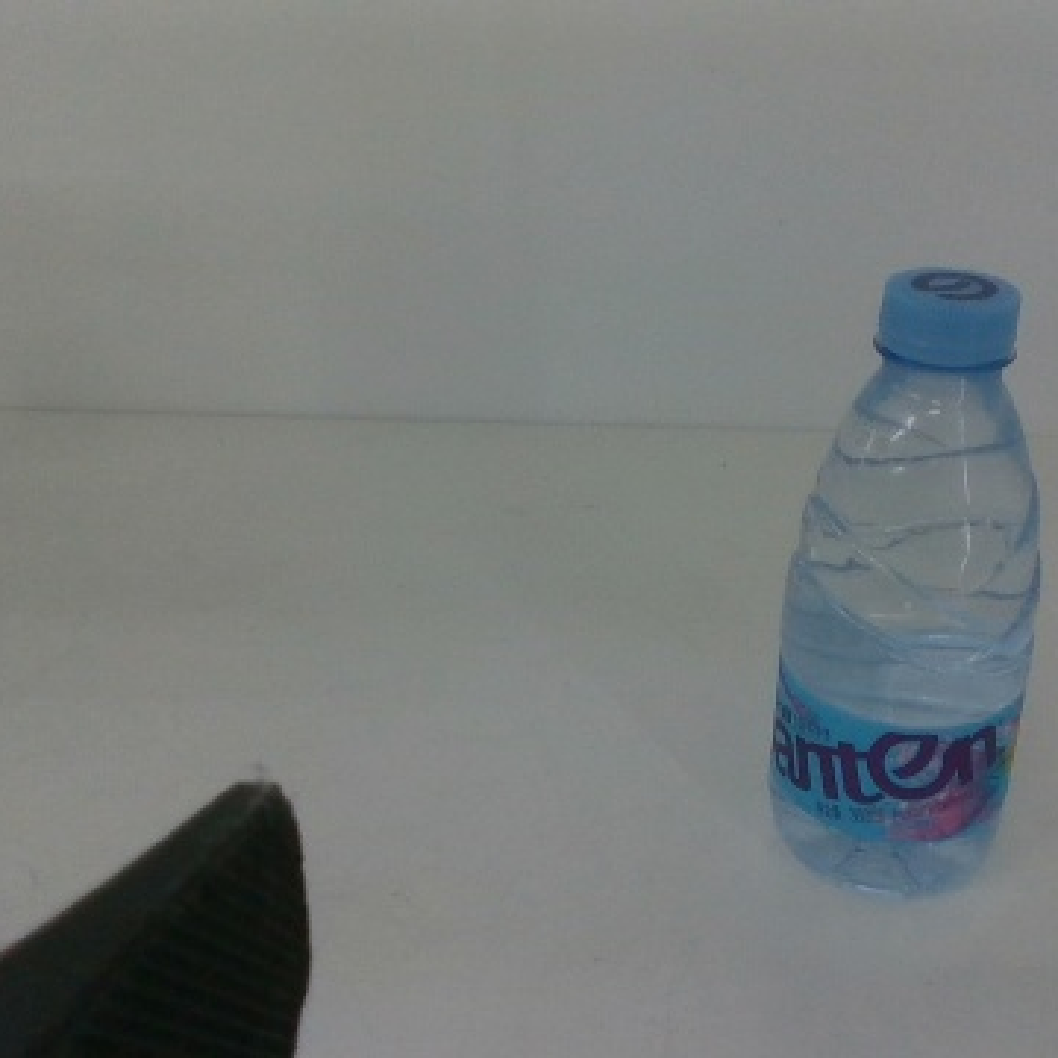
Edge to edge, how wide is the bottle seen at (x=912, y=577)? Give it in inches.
2.5
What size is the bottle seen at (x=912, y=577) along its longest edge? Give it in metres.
0.168
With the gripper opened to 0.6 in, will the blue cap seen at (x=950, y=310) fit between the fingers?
No
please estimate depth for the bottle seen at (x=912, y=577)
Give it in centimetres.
32.5
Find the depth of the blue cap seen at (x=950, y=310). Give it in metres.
0.302
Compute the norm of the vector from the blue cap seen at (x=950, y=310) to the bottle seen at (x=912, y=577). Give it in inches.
2.6
